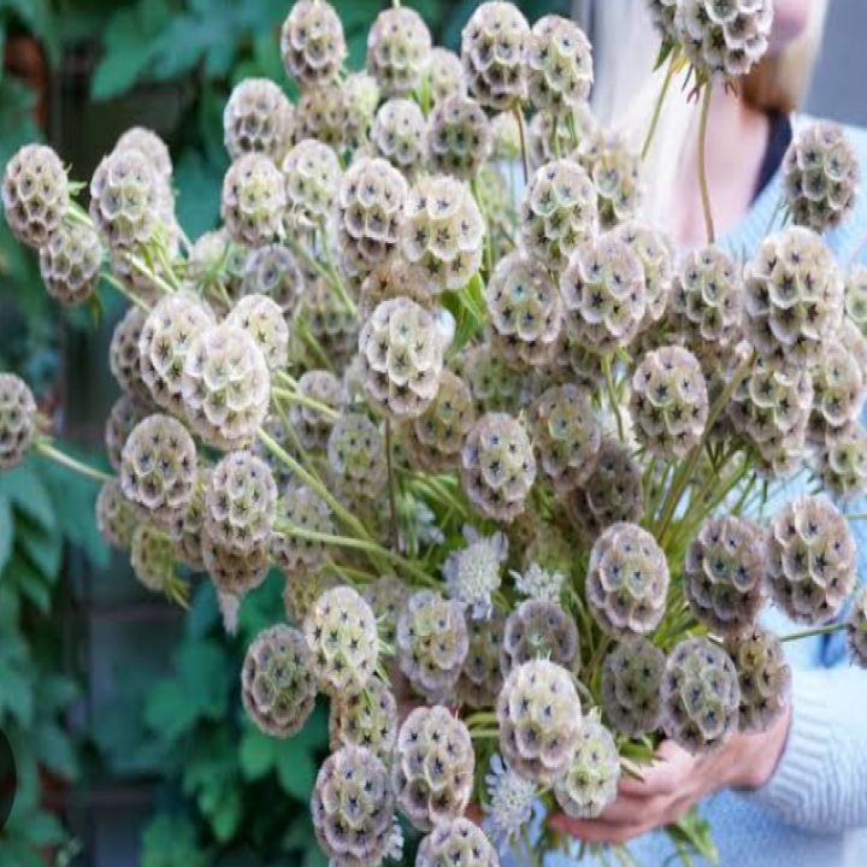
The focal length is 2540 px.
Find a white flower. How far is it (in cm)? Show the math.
Pixel: (476, 571)
Opposite edges: (471, 615), (484, 536)
Span in pixels = sqrt((484 - 471)^2 + (615 - 536)^2) = 80 px
Real span ≈ 4.2 cm
Depth = focal length * real span / span in pixels = 2540 * 4.2 / 80 = 133.3 cm
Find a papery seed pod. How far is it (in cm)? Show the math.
Pixel: (792, 298)
Opposite edges: (790, 363), (795, 226)
Span in pixels = sqrt((795 - 790)^2 + (363 - 226)^2) = 137 px
Real span ≈ 6.5 cm
Depth = focal length * real span / span in pixels = 2540 * 6.5 / 137 = 120.5 cm
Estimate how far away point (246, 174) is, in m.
1.372
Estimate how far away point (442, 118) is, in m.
1.359
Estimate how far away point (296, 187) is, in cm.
138.1
